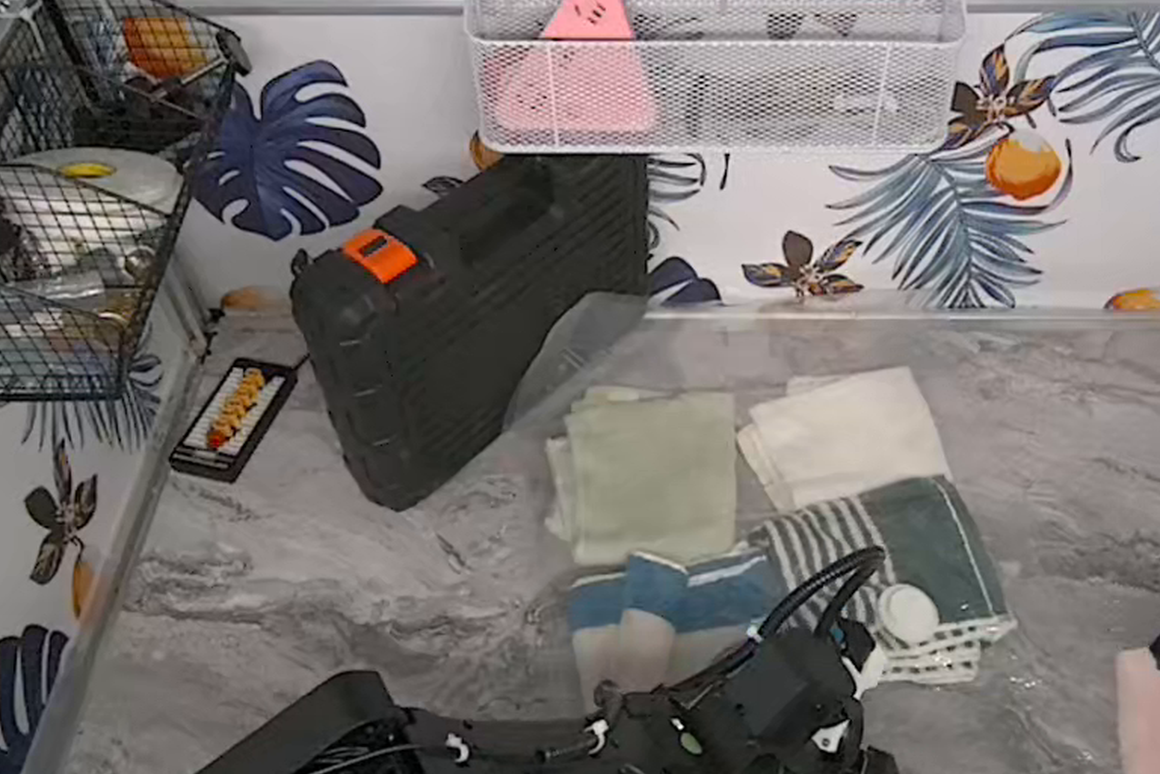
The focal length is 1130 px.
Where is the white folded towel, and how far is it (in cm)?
(831, 436), 111.9 cm
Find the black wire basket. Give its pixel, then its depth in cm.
(15, 238), 85.7 cm
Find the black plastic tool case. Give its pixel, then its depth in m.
(426, 328), 0.923 m
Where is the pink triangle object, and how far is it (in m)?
(586, 73), 0.906 m
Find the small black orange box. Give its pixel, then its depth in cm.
(222, 437), 111.2 cm
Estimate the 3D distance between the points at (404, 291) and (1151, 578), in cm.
70.8
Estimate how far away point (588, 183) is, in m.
0.996
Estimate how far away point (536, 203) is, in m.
0.987
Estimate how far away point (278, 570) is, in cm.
103.9
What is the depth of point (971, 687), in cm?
96.1
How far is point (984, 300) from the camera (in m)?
1.269
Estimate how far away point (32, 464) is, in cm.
99.5
